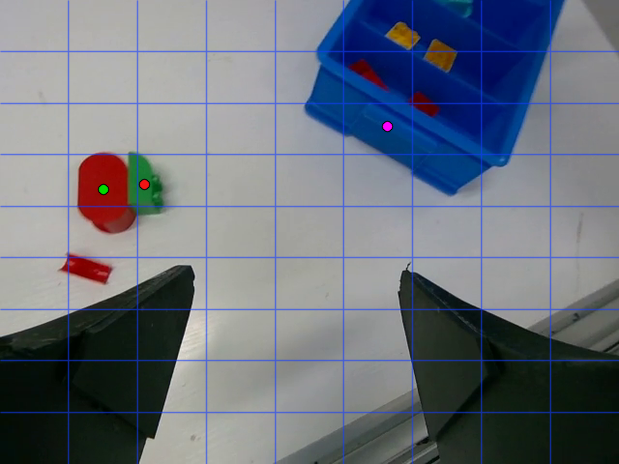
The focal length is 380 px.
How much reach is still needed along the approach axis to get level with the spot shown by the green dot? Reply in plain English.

14.2 cm or so.

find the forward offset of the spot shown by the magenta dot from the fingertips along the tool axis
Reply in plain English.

Around 21.8 cm to go.

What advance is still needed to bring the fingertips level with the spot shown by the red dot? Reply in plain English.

I'd say 15.2 cm.

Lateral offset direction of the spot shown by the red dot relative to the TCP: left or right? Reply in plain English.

Left, no doubt.

